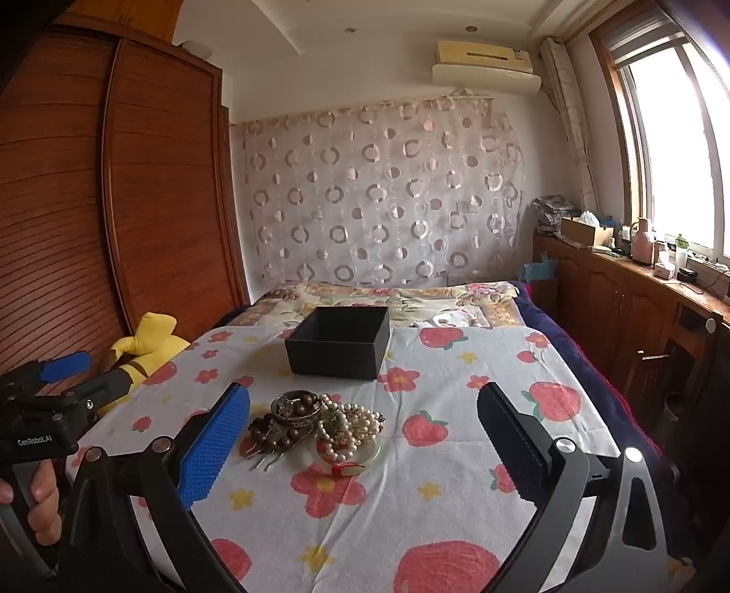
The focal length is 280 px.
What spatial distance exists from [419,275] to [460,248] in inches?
15.46

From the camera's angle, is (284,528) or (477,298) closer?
(284,528)

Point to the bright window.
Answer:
(675, 150)

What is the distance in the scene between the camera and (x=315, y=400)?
0.297 m

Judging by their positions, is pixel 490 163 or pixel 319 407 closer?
pixel 319 407

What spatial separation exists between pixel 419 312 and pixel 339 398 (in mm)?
938

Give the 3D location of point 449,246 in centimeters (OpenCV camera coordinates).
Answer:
(66.2, -47.1, 207.3)

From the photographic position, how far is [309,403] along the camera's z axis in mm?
289

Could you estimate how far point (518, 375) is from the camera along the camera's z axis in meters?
0.331

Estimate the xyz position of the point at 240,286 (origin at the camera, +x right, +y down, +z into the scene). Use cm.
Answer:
(-68.5, -11.6, 145.8)

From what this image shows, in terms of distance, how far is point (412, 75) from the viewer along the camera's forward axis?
1611 mm

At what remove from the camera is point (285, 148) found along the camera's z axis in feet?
6.356

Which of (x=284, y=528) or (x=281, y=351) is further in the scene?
(x=281, y=351)

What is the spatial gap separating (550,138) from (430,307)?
1.863 meters

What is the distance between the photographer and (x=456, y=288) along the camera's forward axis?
4.706 ft

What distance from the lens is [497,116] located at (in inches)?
63.69

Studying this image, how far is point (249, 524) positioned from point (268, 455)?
85 mm

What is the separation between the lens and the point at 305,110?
5.959ft
